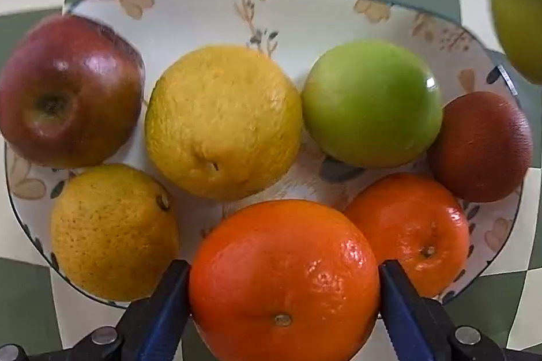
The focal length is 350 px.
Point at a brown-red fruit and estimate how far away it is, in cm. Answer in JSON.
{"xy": [482, 147], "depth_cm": 13.7}
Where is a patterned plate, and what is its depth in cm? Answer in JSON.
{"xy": [199, 11], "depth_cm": 15.1}
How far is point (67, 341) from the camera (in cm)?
17.2
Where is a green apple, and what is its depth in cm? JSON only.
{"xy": [371, 104], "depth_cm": 12.7}
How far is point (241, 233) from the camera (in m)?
0.098
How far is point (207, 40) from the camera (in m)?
0.160
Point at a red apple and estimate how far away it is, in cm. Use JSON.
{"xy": [68, 92], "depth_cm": 10.3}
